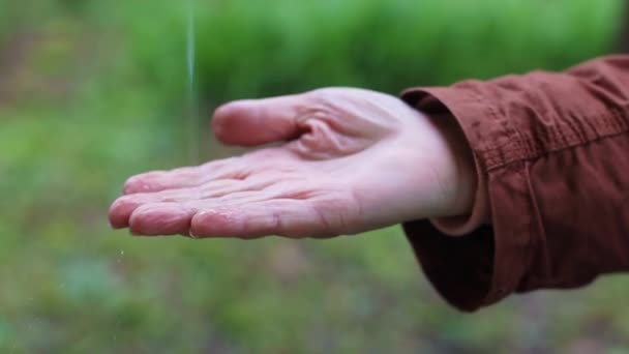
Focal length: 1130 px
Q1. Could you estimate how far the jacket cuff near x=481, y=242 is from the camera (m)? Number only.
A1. 0.607

